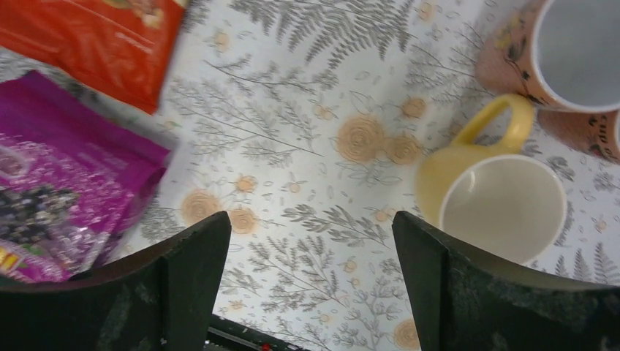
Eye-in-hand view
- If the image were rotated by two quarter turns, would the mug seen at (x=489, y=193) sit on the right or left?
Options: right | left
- left
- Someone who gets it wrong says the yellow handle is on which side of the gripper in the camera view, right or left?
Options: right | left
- left
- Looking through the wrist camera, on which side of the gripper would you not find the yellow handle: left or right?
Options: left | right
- left
